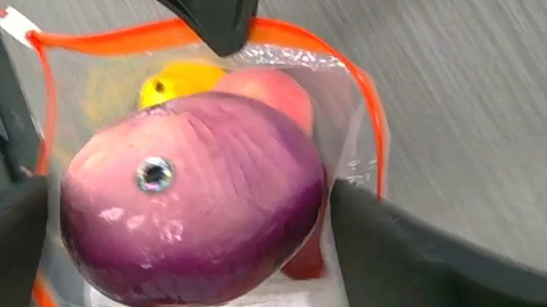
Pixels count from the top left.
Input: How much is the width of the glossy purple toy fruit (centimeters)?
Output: 7.2 cm.
